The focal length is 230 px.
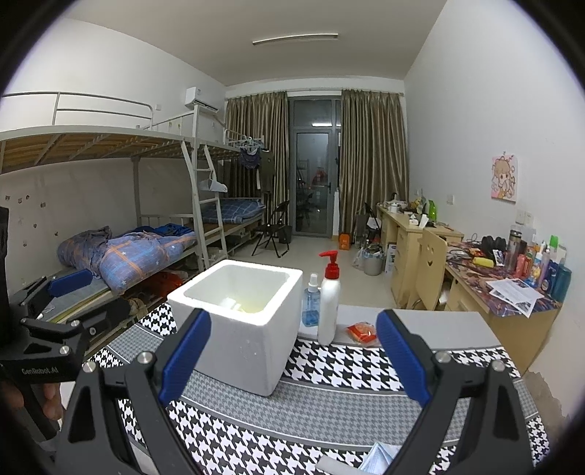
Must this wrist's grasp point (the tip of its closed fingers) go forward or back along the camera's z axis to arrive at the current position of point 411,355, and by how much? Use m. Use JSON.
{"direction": "back", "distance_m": 0.056}

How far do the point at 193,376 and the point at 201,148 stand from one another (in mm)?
2309

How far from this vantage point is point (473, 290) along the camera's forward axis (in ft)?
2.030

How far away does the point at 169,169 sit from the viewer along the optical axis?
2670 mm

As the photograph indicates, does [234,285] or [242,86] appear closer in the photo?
[234,285]

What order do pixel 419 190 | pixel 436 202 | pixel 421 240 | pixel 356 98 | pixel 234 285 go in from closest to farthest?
1. pixel 234 285
2. pixel 421 240
3. pixel 436 202
4. pixel 419 190
5. pixel 356 98

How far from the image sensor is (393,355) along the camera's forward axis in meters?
0.087

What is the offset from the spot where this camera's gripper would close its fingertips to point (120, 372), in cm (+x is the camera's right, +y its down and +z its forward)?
(-6.8, 1.1, -7.1)

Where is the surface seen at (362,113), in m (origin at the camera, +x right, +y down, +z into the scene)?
(1.182, -2.319, 3.174)

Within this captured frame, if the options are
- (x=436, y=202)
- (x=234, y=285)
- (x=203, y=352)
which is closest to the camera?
(x=203, y=352)

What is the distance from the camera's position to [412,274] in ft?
5.602

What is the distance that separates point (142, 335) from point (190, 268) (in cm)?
216.9

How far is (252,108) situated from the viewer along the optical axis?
3.562 metres

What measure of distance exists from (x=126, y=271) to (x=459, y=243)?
214.1 centimetres

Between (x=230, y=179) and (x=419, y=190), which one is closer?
(x=419, y=190)

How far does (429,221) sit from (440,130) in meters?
1.149

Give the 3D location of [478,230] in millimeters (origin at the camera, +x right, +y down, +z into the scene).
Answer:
(1439, -144, 1295)

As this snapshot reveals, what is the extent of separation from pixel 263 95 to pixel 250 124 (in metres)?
0.628

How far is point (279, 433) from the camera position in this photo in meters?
0.239

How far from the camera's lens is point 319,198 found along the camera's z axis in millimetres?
3975

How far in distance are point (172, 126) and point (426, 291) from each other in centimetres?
350.1

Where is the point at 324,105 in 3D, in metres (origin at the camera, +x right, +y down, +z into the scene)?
(0.586, -2.618, 3.444)

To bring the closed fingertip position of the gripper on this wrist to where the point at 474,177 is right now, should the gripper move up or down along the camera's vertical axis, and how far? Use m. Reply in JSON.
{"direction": "up", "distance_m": 0.620}

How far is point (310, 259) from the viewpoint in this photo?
9.998 feet

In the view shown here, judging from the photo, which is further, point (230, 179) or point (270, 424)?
point (230, 179)

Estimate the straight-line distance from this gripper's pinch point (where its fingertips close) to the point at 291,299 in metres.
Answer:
0.228

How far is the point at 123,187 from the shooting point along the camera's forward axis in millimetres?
1961
